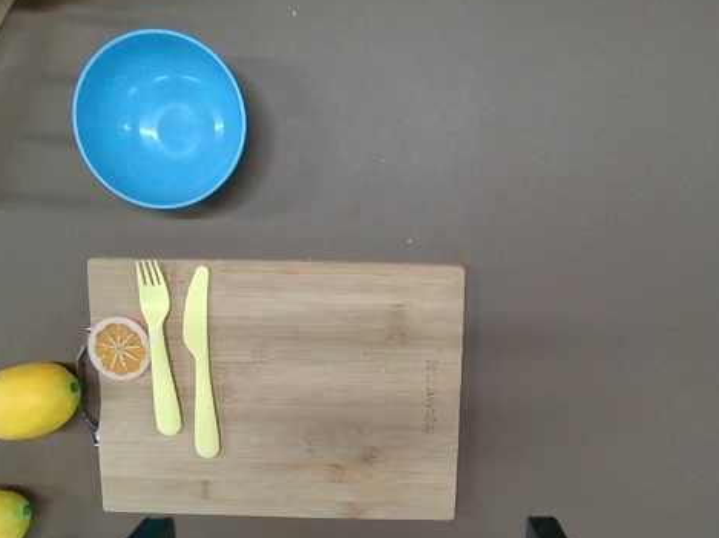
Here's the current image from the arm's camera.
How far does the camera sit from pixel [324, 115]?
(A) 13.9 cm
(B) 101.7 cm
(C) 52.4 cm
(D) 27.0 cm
(C)

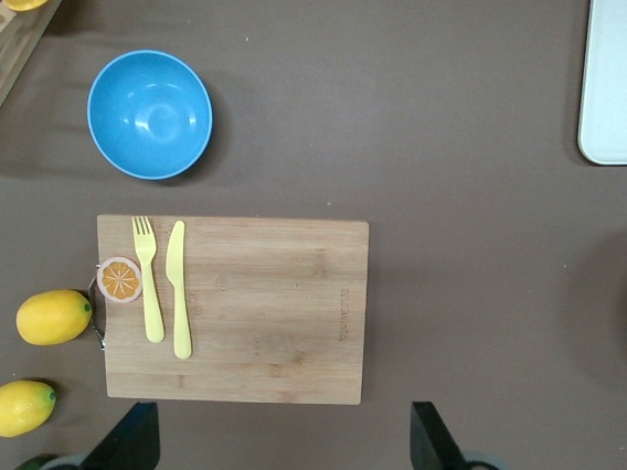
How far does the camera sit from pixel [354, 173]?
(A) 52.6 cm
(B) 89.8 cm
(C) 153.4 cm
(A)

